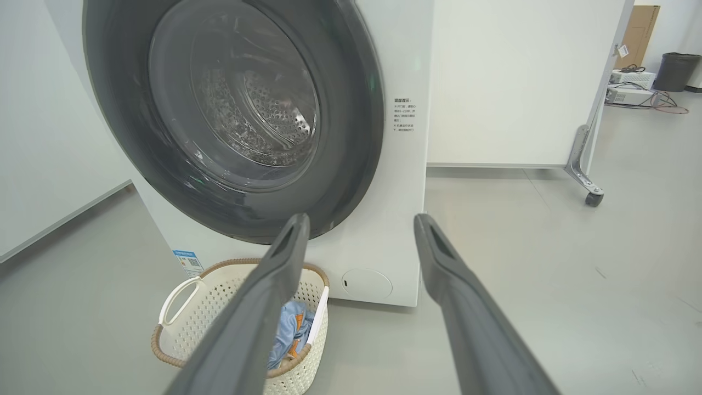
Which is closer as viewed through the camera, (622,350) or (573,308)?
(622,350)

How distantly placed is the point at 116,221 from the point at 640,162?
215.4 centimetres

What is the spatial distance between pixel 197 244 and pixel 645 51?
3.486m

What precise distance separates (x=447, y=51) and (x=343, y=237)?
28.19 inches

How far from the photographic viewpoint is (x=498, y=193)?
38.76 inches

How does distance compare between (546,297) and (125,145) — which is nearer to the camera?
(125,145)

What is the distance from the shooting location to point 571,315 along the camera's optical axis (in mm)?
556

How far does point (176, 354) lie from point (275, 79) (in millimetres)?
491

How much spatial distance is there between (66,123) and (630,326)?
1.689 m

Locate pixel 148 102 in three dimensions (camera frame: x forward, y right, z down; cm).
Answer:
(43.3, -32.5, -14.8)

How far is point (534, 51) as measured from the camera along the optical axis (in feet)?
2.642

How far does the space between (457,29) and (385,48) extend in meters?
0.654

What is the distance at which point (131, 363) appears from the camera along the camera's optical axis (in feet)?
1.766

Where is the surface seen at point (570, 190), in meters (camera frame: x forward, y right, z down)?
(0.964, 0.804, -0.011)

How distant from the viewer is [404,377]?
19.00 inches

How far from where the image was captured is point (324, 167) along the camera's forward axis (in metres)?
0.399

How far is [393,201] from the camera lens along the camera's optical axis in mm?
436

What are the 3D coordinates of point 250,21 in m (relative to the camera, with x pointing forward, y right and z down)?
(0.358, -0.131, -0.230)

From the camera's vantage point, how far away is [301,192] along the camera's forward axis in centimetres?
43.2

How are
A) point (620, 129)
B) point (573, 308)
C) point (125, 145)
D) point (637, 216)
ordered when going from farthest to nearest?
point (620, 129)
point (637, 216)
point (573, 308)
point (125, 145)

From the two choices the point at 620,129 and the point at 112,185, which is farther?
the point at 620,129

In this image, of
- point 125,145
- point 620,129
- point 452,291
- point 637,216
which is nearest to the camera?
point 452,291

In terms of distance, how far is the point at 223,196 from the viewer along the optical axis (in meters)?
0.482
